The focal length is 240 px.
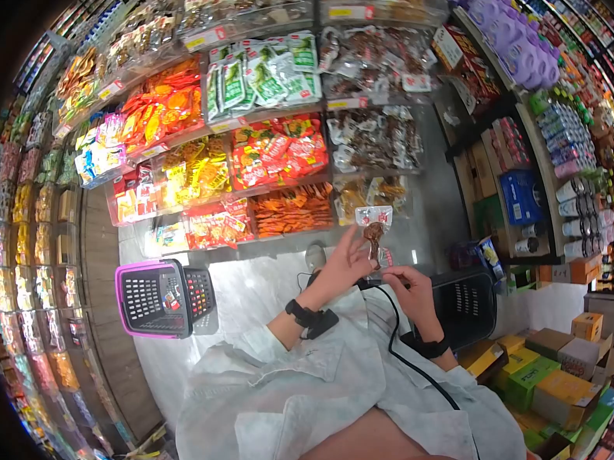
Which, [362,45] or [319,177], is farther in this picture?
[319,177]

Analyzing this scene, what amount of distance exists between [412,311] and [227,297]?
4.421ft

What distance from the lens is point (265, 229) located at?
2.928 feet

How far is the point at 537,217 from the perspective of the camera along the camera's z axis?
776mm

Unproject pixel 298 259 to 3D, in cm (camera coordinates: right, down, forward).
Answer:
(-5.5, 18.3, 148.6)

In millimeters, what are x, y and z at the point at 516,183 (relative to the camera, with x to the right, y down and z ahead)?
(1009, -241, 821)

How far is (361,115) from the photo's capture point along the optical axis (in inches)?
24.04

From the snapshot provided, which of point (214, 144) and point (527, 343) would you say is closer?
point (214, 144)

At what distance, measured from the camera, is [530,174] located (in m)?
0.78

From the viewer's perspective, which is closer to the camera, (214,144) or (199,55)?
(199,55)

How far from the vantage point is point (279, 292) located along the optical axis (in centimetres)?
147.3

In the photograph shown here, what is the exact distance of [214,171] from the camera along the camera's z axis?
728 mm

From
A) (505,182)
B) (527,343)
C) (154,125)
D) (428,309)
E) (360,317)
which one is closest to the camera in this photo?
(428,309)

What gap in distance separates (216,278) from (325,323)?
1260 mm

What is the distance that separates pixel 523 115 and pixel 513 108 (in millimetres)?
170

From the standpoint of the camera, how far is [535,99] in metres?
0.58

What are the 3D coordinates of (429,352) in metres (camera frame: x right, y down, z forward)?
(0.230, 0.237, 0.373)

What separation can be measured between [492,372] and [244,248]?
1.84 meters

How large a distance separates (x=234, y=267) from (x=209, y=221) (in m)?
0.71

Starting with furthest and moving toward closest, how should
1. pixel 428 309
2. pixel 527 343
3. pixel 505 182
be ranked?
pixel 527 343
pixel 505 182
pixel 428 309

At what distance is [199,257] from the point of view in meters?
1.50

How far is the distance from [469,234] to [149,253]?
1.86m

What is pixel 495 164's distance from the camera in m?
0.94
